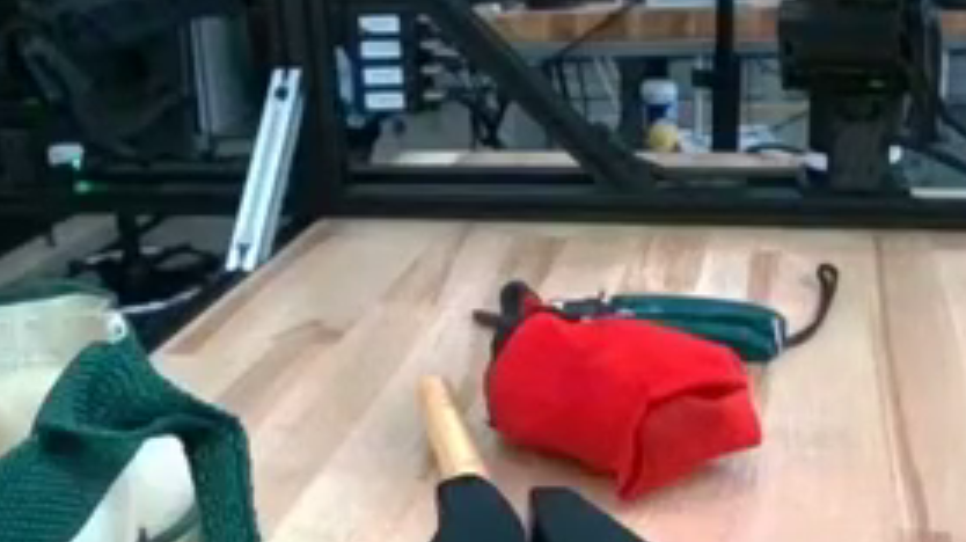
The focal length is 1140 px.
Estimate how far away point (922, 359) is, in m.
0.533
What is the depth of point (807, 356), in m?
0.547
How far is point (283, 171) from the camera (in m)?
0.754
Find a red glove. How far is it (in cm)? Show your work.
Location: (616, 394)
Edges: (506, 340), (734, 451)
Size in pixels = √((734 − 506)² + (451 − 340)²) = 254 px
Physical size ≈ 10.1 cm
Depth = focal length × physical size ÷ size in pixels = 1140 × 10.1 ÷ 254 = 45.3 cm
